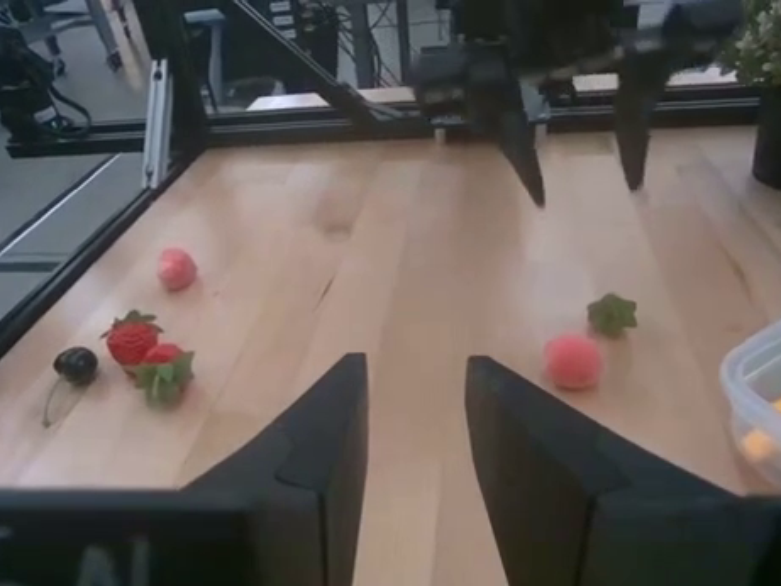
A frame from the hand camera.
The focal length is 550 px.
Can you tell how far the pink fruit at 571,353 is from the camera? Answer in a sentence.

I'd estimate 12.0 inches.

Find the true width of the pink fruit at 571,353. Answer in a sentence.

It's about 1.2 inches across.

